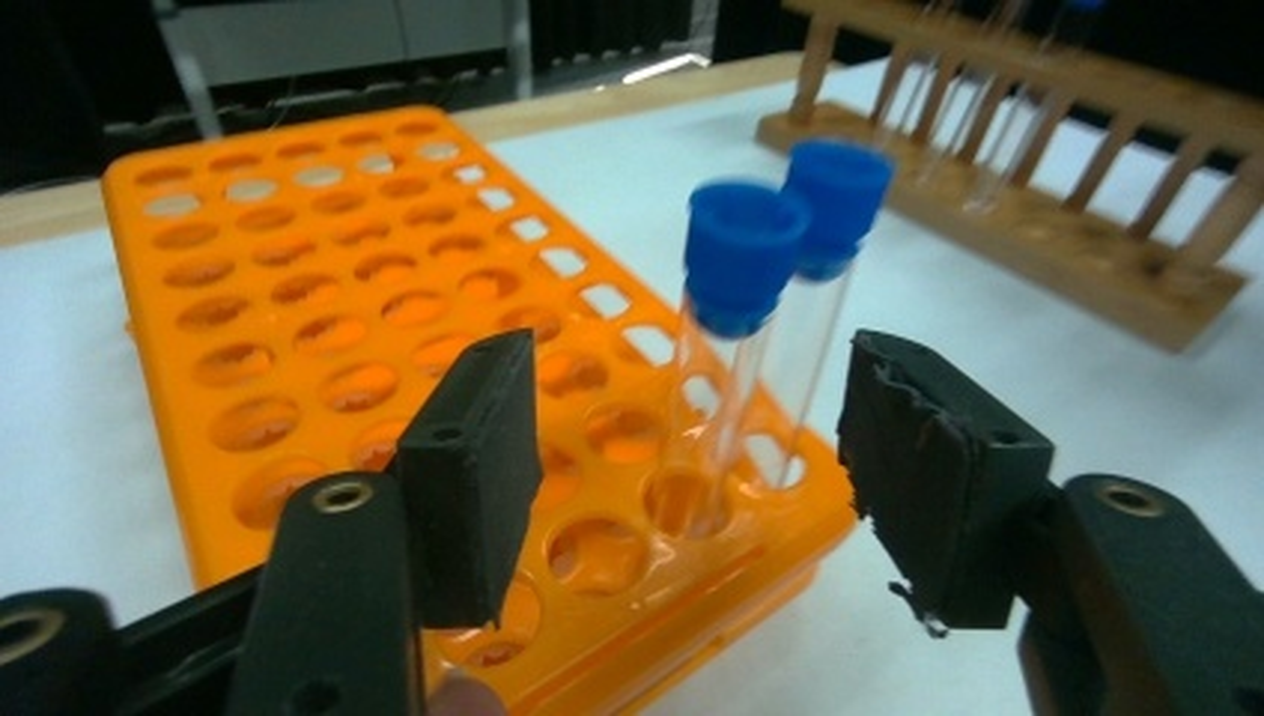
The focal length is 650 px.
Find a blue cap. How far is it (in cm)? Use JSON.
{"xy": [749, 222], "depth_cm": 8.9}
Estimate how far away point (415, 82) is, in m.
2.016
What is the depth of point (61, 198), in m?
0.332
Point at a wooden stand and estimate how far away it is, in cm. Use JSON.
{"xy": [1155, 287], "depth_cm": 27.1}
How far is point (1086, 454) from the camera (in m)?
0.218
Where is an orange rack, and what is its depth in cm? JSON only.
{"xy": [341, 246], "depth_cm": 19.6}
